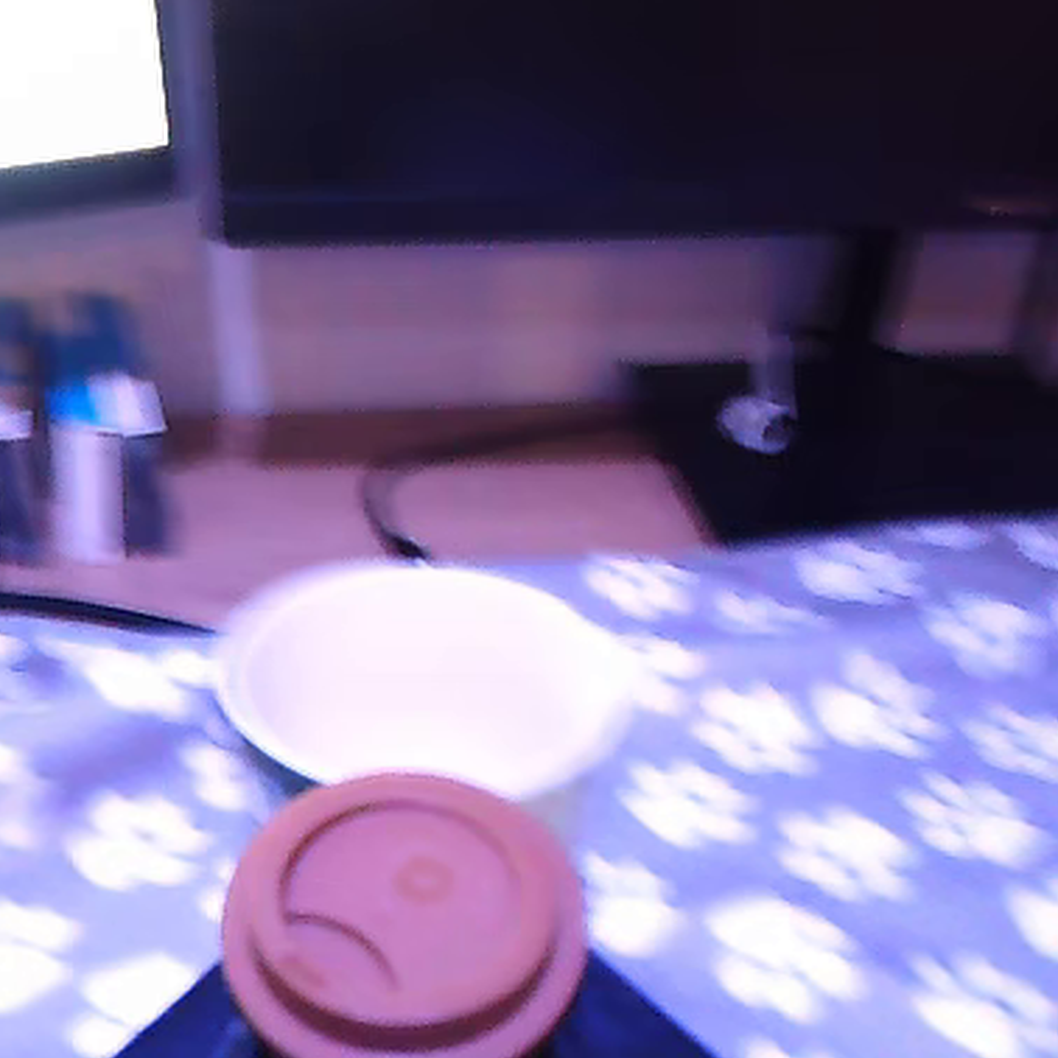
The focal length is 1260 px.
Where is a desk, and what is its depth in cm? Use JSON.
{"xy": [899, 911], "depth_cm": 31.1}
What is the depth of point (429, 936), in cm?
10.0
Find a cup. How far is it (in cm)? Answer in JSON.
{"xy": [418, 673], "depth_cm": 30.4}
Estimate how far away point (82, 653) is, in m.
0.38
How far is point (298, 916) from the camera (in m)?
0.10
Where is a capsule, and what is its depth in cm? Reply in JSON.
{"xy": [401, 947], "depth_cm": 10.0}
